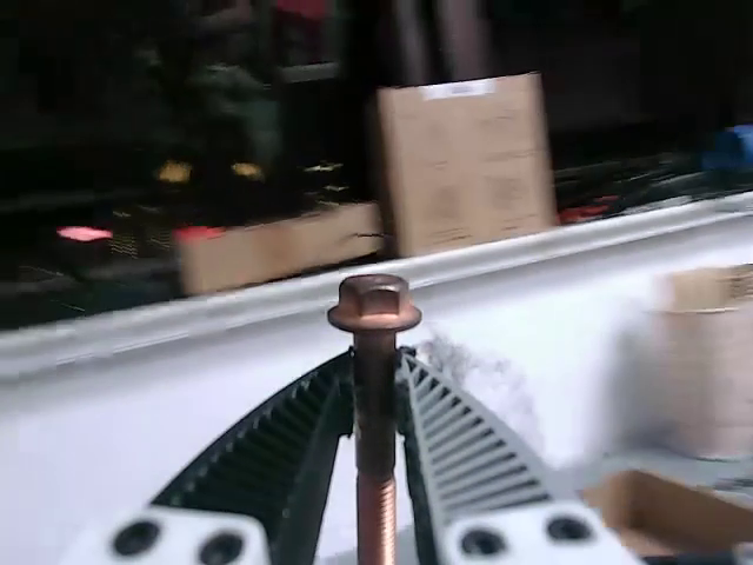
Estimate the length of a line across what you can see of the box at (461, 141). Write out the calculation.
True size ≈ 18.6 cm
Endpoints: (455, 82), (473, 243)
Size in pixels = √((473 - 455)² + (243 - 82)²) = 162 px
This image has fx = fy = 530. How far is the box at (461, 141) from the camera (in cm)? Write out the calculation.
Distance from the camera = focal length · true size / size in pixels = 530 · 18.6 / 162 = 60.9 cm
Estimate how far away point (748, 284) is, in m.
0.73
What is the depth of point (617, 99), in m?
0.85
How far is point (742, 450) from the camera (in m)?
0.65
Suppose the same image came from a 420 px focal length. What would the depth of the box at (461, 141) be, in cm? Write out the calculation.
Distance from the camera = focal length · true size / size in pixels = 420 · 18.6 / 162 = 48.2 cm
